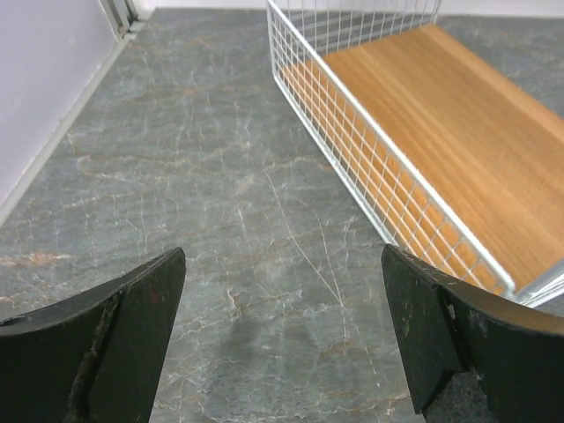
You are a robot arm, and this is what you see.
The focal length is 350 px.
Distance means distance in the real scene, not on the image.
| direct distance the spot at <400, 241>–the spot at <490, 122> | 146mm |
| direct distance the spot at <59, 184>–the spot at <514, 259> | 358mm |
| direct distance the spot at <153, 94>–the spot at <480, 234> | 330mm |
| depth reading for the spot at <400, 241> | 246mm |
| the spot at <514, 259> z distance from camera | 225mm |
| the spot at <153, 94> depth estimate | 359mm |
| the spot at <480, 234> rearward offset from the spot at <55, 357> | 170mm |
| the spot at <59, 184> camera depth | 296mm |
